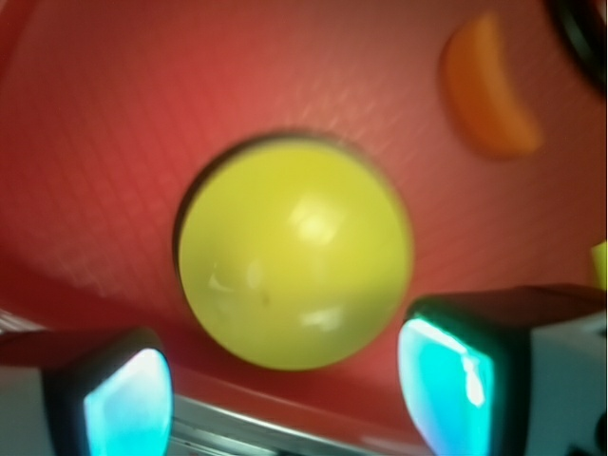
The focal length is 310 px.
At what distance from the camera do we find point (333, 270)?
0.090 meters

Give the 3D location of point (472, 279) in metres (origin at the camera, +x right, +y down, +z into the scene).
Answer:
(0.079, 0.020, 0.131)

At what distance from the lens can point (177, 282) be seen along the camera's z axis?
12.2cm

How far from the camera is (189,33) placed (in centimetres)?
11.7

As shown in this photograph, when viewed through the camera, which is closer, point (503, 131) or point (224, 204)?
point (224, 204)

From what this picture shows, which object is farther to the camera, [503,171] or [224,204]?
[503,171]

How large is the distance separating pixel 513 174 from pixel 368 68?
0.077 metres

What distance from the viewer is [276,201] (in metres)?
0.090

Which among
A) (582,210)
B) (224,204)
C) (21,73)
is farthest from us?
(582,210)

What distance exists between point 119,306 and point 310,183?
9.0 centimetres

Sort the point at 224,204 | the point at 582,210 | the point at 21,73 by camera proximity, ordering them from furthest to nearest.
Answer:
the point at 582,210 → the point at 21,73 → the point at 224,204

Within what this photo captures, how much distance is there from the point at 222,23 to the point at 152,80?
3.5cm

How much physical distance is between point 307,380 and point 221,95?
118mm

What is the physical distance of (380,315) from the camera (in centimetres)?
9.5

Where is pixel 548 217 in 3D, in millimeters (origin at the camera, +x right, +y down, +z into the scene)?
(117, -7, 132)

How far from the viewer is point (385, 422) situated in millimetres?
123

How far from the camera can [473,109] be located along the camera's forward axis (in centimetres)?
11.5

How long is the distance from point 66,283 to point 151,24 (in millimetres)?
107

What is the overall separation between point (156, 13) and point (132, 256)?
95mm

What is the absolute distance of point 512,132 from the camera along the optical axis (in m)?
0.112

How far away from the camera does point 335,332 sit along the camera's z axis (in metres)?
0.093

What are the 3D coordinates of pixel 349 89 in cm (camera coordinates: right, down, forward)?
(2.4, -5.6, 12.2)
